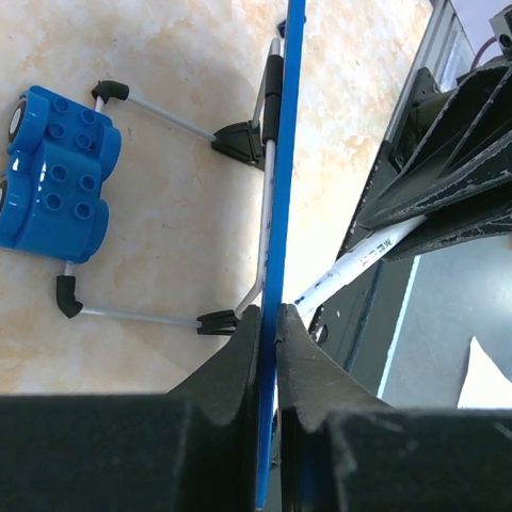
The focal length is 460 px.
(1) How far must the jaws travel forward to reach the level of the blue plastic toy brick? Measure in millimetres. Roughly is fine. Format: JSON
Solution: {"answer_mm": 88}
(2) So is the blue plastic toy brick left of the fingers, or right of them? Format: JSON
Solution: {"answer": "left"}
